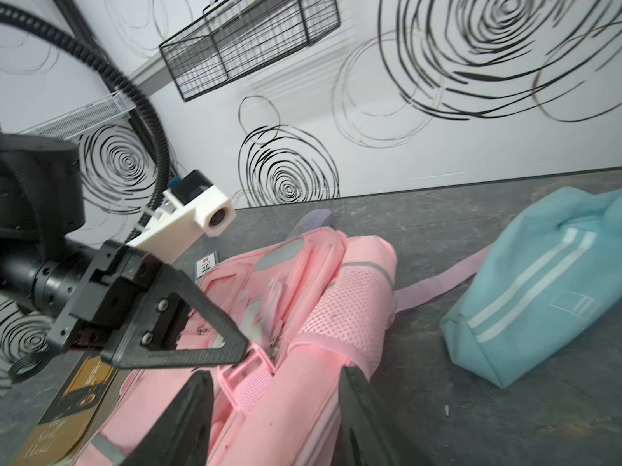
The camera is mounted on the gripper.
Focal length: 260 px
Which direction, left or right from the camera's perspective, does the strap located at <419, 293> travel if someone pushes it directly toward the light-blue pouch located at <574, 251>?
right
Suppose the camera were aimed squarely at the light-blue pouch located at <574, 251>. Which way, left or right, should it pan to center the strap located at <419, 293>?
left
